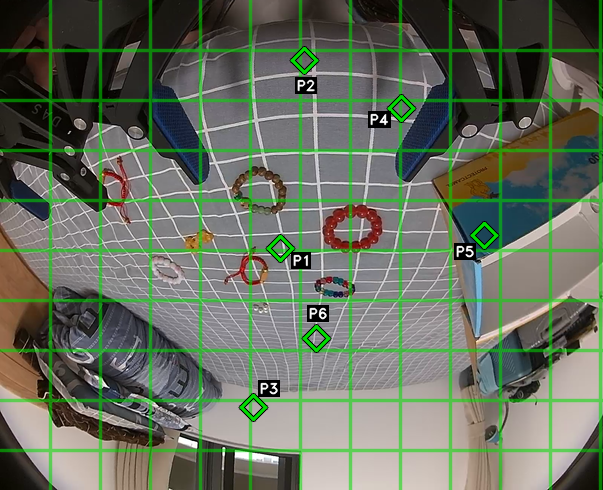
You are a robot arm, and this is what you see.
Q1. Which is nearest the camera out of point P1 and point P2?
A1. point P2

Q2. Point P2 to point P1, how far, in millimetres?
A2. 224

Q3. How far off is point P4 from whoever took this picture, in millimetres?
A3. 161

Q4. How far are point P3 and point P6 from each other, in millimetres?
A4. 796

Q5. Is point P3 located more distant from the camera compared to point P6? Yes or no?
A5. yes

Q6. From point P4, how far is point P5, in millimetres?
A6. 126

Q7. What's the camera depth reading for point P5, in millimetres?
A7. 145

